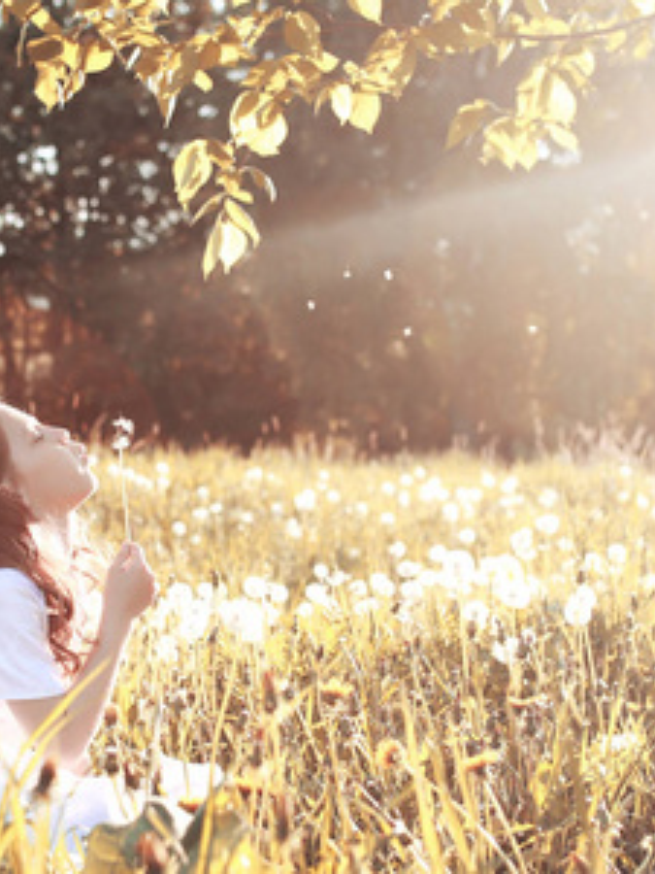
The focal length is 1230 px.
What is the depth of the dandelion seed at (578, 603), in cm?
307.4
